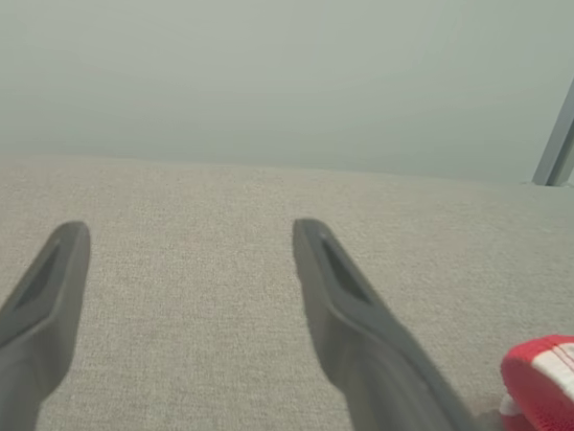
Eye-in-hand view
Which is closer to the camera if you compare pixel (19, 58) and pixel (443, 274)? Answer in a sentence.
Comparing pixel (19, 58) with pixel (443, 274), the nearer to the camera is pixel (443, 274).
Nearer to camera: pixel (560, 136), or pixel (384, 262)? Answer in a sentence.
Looking at pixel (560, 136) and pixel (384, 262), what sits nearer the lens is pixel (384, 262).
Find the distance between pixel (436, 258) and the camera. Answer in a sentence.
The distance from the camera to pixel (436, 258) is 14.9 in.
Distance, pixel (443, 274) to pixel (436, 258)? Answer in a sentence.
Going straight from pixel (443, 274) to pixel (436, 258) covers 0.7 in.
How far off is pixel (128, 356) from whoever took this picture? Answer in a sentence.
The picture puts pixel (128, 356) at a depth of 10.0 in.
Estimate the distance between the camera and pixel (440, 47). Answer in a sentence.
The range from the camera to pixel (440, 47) is 30.9 in.
